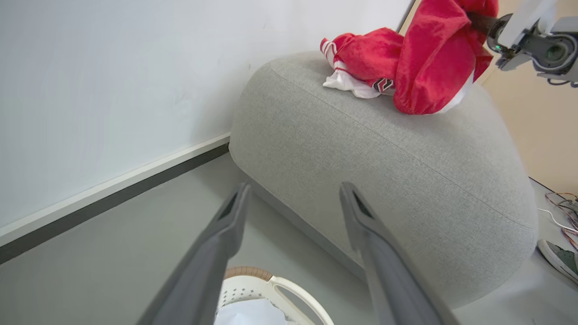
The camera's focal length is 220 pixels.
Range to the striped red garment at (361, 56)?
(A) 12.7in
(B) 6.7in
(A)
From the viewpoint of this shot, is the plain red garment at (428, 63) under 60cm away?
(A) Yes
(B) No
(A)
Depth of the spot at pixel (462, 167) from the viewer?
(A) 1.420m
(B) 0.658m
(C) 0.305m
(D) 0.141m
(C)
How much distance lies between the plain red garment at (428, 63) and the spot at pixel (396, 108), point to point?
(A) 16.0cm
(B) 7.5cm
(B)
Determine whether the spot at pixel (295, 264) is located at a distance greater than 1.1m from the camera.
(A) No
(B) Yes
(A)
